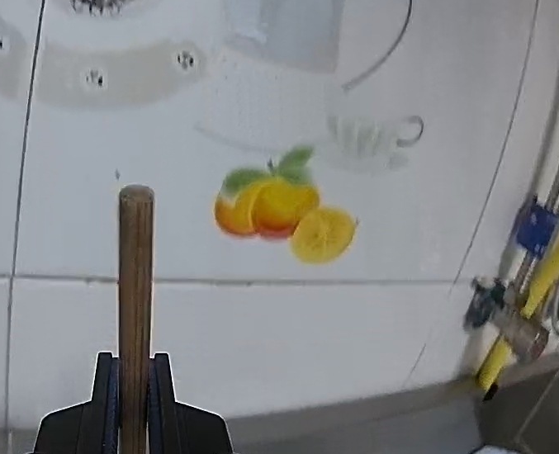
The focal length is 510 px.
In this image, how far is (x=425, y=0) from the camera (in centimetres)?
27.7

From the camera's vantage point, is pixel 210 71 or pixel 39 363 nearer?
pixel 210 71

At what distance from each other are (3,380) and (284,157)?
200 mm

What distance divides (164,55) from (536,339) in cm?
35.5

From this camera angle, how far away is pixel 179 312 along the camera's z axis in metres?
0.282

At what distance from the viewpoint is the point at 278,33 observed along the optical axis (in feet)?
0.790

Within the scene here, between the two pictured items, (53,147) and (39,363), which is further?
(39,363)

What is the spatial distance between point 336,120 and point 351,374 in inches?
8.07

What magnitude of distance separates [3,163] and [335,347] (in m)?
0.258

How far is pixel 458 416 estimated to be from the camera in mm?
477

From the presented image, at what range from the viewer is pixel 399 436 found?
16.86 inches

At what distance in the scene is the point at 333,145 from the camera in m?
0.285

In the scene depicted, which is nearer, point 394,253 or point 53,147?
point 53,147

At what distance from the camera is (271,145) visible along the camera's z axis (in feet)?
0.870

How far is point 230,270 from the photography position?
0.942 feet

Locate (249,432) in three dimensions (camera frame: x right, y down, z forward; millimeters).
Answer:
(-15, 142, 335)

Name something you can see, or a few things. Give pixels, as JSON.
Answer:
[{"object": "brown chopstick", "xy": [134, 276]}]

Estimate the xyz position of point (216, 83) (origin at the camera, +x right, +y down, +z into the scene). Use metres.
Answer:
(-0.028, -0.068, 0.236)
